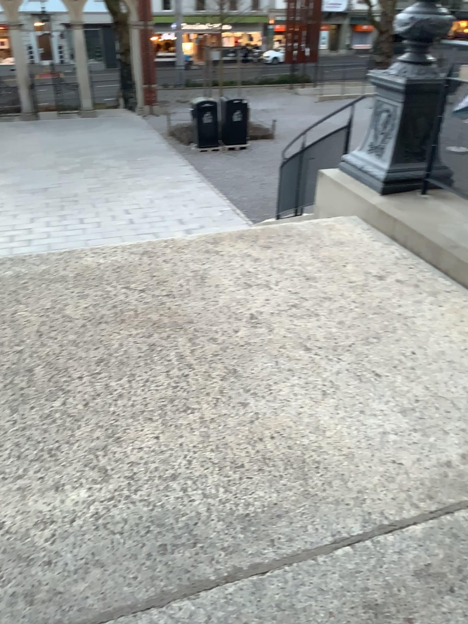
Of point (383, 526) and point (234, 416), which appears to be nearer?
point (383, 526)

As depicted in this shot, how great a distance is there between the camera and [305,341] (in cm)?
245

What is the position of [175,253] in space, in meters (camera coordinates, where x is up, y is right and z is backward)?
(0.33, -0.37, -3.30)

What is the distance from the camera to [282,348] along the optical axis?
2.39 meters

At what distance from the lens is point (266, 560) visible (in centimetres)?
148

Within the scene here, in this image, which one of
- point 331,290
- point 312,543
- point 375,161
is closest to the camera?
point 312,543

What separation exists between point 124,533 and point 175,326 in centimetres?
116

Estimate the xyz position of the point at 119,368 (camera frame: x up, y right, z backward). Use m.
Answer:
(-0.28, -0.50, -2.25)

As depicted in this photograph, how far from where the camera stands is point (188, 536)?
1.54 meters

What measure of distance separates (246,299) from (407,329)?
0.84 metres

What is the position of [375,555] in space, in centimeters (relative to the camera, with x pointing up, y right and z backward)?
(-73, 41, -149)

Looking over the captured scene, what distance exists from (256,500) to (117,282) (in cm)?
167

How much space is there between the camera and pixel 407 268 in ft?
10.3

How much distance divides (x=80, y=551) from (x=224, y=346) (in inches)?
44.1

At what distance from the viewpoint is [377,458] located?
1816mm

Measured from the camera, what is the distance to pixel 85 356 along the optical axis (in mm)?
2326

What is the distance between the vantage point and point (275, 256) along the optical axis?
328 centimetres

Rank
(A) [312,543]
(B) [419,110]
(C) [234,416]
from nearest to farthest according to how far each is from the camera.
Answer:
(A) [312,543] < (C) [234,416] < (B) [419,110]

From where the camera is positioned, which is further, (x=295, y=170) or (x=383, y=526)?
(x=295, y=170)

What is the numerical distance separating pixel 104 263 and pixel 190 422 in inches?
60.7

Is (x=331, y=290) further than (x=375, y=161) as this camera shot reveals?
No

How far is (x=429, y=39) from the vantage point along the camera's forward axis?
11.6 ft

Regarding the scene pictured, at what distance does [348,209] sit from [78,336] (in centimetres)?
236
